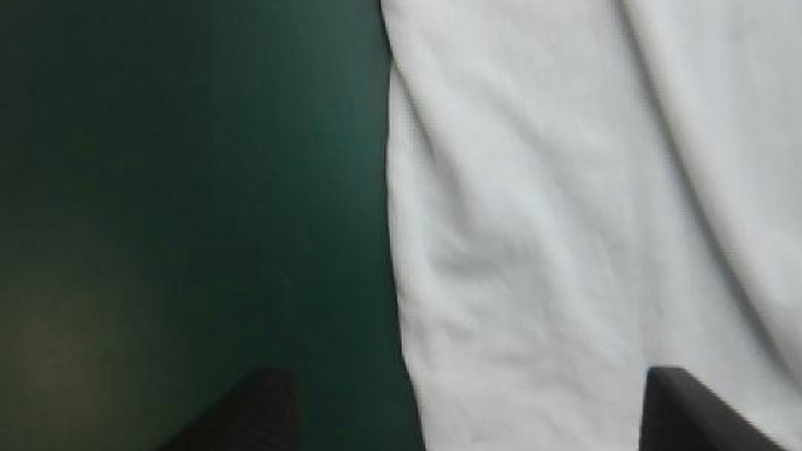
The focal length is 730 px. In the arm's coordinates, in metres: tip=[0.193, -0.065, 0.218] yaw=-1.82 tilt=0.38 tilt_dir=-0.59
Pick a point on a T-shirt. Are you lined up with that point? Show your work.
T-shirt: pixel (670, 114)
Going straight down, the gripper lands at: (420, 313)
Gap right in the image ≈ 0.091 m
Gap up in the image ≈ 0.069 m
Image right, in the arm's axes = (cos(yaw), sin(yaw)) = (cos(-1.82), sin(-1.82)) = (-0.247, -0.969)
Image up, in the arm's axes = (-sin(yaw), cos(yaw)) = (0.969, -0.247)
Move = gap right × image right + gap up × image up = 0.091 × (-0.247, -0.969) + 0.069 × (0.969, -0.247) = (0.044, -0.105) m
Target = tip + move = (0.193, -0.065) + (0.044, -0.105) = (0.237, -0.170) m
Length of the move = √(0.044² + (-0.105)²) = 0.114 m
Lined up (within 0.02 m)? 0.114 ≥ 0.02, so no
